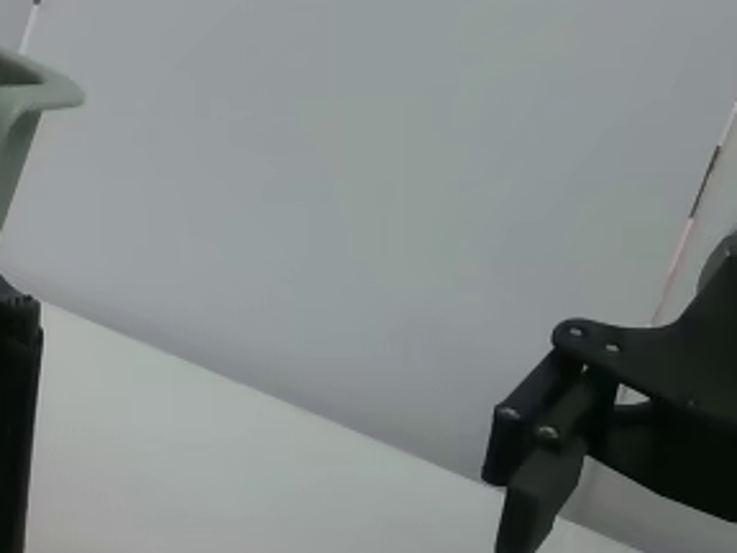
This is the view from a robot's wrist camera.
the point at (x=218, y=387) depth value: 0.904 meters.
estimated depth of the point at (x=111, y=549): 0.615 meters.
Euclidean the point at (x=733, y=1)–the point at (x=218, y=387): 0.358 meters.
the point at (x=24, y=262) to the point at (x=618, y=277) straight line: 0.358 meters.
true distance the point at (x=111, y=549) to the point at (x=239, y=134): 0.355 meters.
farther item, the point at (x=310, y=480) vs the point at (x=24, y=262): The point at (x=24, y=262).
the point at (x=733, y=1) distance from viewpoint: 0.851 meters.
